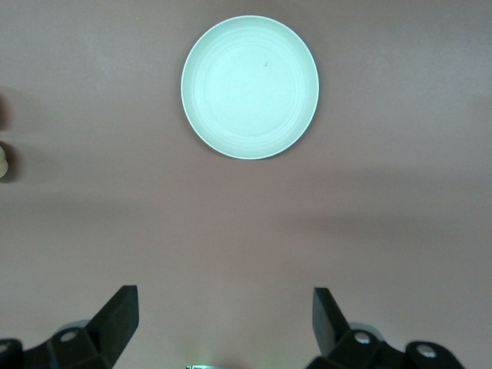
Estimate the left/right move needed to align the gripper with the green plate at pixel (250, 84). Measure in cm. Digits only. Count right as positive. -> +1.8
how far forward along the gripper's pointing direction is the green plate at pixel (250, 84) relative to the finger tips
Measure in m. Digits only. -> 0.362
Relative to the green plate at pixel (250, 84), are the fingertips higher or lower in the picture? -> lower
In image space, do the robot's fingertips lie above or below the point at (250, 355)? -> above
